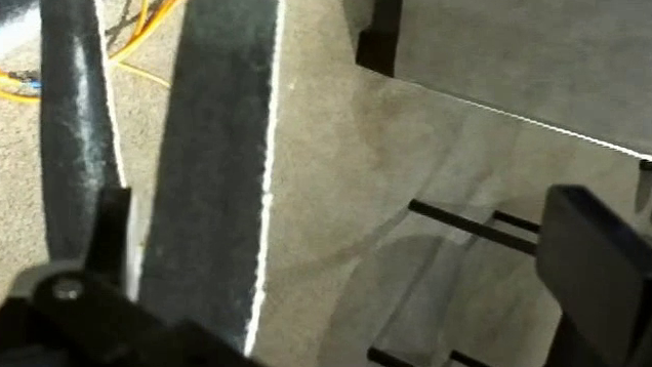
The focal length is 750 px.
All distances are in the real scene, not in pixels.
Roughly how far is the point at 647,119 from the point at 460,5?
39.0cm

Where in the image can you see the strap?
(221, 81)

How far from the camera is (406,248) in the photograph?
80.31 inches

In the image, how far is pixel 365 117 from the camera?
170.9 cm

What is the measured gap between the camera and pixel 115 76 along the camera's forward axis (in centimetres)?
118.9

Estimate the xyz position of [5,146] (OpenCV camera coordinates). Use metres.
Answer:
(-0.492, -0.056, 1.098)

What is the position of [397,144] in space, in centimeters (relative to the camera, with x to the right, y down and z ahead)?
(16.4, -9.5, 183.8)

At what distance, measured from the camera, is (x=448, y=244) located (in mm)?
2196

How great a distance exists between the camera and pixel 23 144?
1.119 metres

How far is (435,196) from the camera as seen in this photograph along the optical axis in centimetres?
205.2

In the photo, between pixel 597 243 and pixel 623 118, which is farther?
pixel 623 118

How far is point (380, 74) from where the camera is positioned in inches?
66.75

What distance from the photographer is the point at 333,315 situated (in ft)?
6.204

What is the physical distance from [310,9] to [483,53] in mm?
339

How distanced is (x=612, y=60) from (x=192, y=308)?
3.699 feet

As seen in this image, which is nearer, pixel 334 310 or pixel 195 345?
pixel 195 345

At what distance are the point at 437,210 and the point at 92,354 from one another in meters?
1.947

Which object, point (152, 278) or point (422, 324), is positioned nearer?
point (152, 278)
